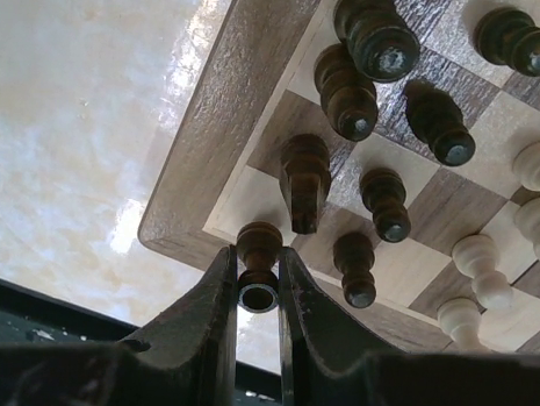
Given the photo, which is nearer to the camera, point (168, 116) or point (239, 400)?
point (168, 116)

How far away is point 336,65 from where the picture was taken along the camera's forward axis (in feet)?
0.408

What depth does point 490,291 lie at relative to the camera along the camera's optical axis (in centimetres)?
15.2

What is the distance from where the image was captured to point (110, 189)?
19.7cm

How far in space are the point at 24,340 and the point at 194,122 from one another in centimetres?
18.0

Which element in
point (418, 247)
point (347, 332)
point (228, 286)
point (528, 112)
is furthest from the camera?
point (418, 247)

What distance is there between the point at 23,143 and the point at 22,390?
7.06 inches

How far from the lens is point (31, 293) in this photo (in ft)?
0.785

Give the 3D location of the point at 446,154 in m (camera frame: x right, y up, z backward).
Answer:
(0.048, 0.013, -0.123)

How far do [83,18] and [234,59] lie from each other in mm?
61

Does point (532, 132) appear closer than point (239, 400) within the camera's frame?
Yes

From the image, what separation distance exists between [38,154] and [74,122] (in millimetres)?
24

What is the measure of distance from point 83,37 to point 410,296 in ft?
0.530

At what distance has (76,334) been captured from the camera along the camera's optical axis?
0.817 feet

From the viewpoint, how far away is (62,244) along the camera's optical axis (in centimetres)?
21.6

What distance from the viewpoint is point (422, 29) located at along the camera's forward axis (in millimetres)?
131

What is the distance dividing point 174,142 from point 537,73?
0.360ft

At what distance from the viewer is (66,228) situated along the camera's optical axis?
0.689 ft

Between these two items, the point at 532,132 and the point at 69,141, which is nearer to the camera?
the point at 532,132

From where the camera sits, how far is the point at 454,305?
18.6cm

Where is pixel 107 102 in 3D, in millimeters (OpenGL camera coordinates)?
(-63, 39, -175)

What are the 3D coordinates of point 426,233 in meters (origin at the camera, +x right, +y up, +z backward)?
(0.059, -0.011, -0.171)

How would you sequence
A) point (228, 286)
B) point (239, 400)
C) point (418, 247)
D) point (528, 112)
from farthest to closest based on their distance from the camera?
1. point (239, 400)
2. point (418, 247)
3. point (528, 112)
4. point (228, 286)
